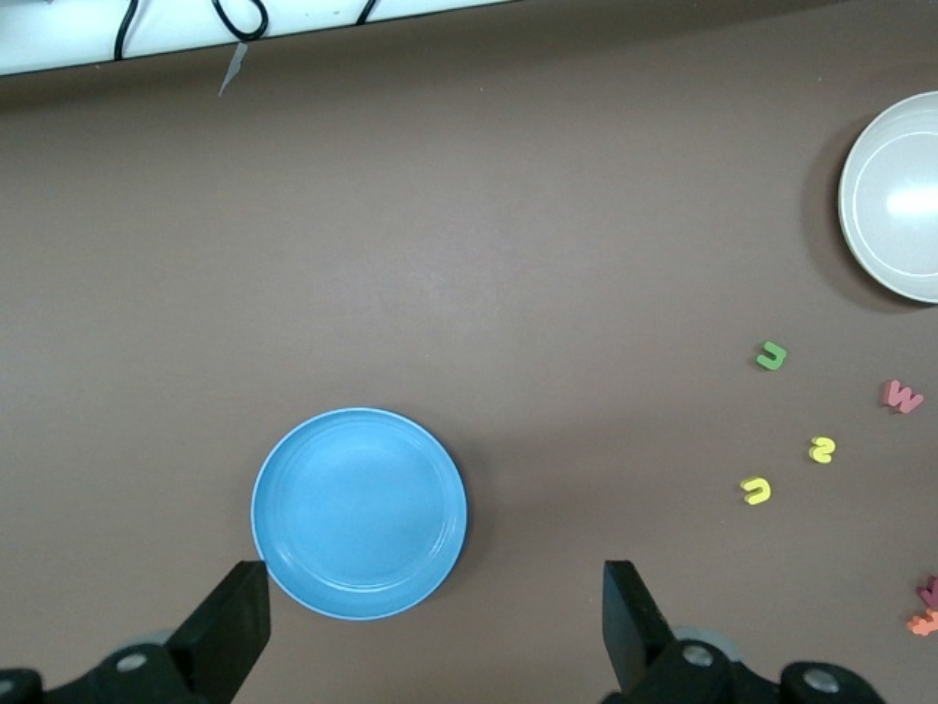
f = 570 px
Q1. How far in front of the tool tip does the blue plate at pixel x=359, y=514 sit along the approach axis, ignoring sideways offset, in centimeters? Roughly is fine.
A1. 37 cm

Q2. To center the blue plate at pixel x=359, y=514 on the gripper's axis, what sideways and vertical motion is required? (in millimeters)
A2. left 99 mm, down 118 mm

